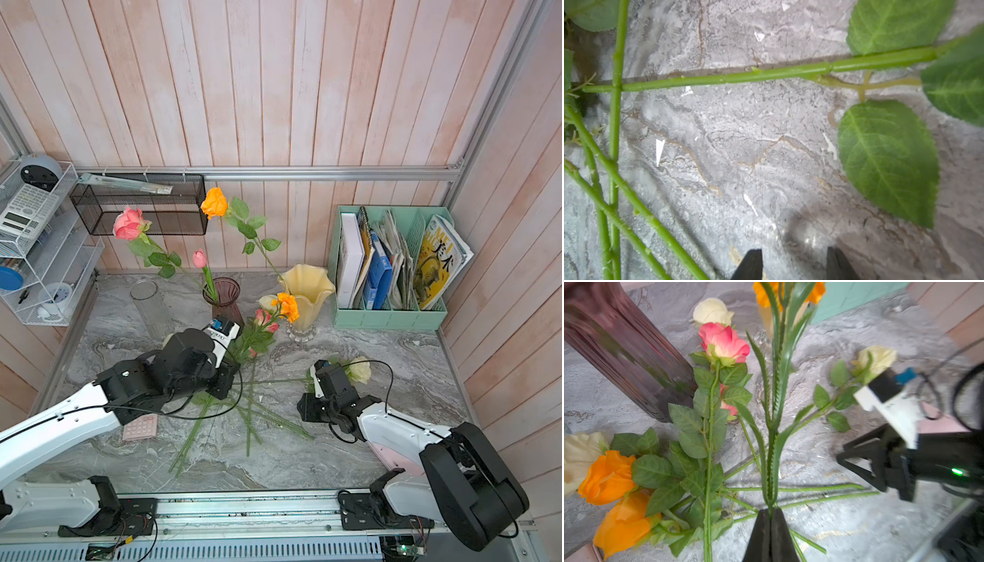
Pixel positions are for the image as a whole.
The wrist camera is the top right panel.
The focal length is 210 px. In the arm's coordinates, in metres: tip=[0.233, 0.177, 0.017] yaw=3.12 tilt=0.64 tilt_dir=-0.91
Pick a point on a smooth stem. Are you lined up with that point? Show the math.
Smooth stem: pixel (768, 74)
Going straight down, the gripper lands at: (806, 249)
Offset right in the image ≈ -0.015 m
Offset up in the image ≈ 0.081 m
Image right, in the arm's axes = (cos(yaw), sin(yaw)) = (cos(3.12), sin(3.12)) = (-1.000, 0.022)
Image up, in the arm's axes = (-sin(yaw), cos(yaw)) = (-0.022, -1.000)
Move = offset right × image right + offset up × image up = -0.015 × (-1.000, 0.022) + 0.081 × (-0.022, -1.000) = (0.013, -0.081) m
Target = tip + move = (0.233, 0.177) + (0.013, -0.081) = (0.246, 0.096) m
Distance to move = √(0.013² + (-0.081)²) = 0.082 m
Lined up (within 0.02 m)? 0.082 ≥ 0.02, so no
